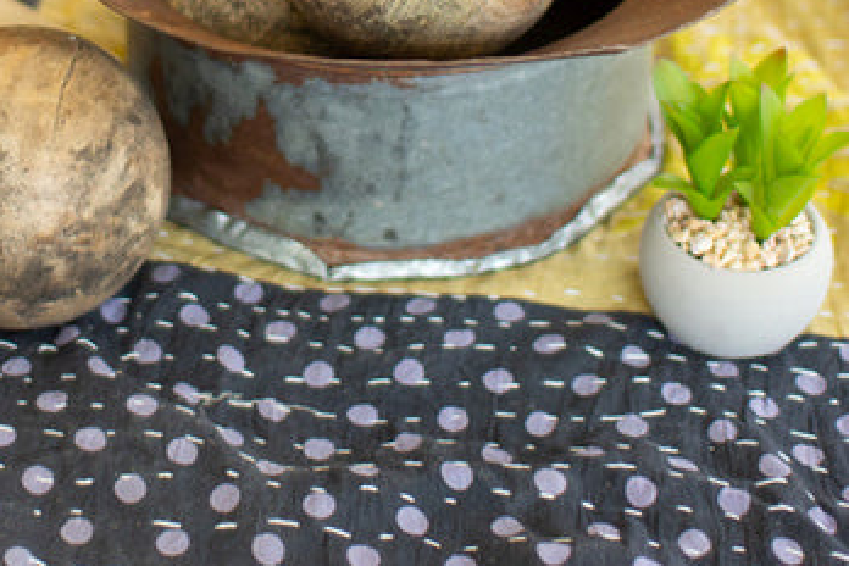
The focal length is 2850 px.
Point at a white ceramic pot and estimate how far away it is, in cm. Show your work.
Position in the image: (733, 293)
Edge pixels: (642, 289), (823, 298)
Size in the image = sqrt((823 - 642)^2 + (298 - 289)^2) = 181 px
True size ≈ 6.0 cm
Distance from the camera = focal length * true size / size in the image = 2850 * 6.0 / 181 = 94.5 cm
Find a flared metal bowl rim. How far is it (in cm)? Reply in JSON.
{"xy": [598, 35], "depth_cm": 93.2}
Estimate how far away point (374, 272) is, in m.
0.997
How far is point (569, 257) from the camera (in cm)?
101.1
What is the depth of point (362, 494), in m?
0.915
